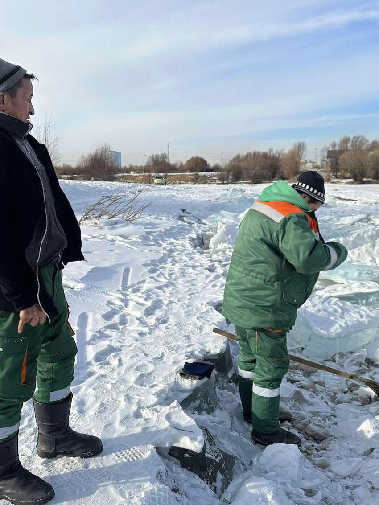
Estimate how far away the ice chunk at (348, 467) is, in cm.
269.3
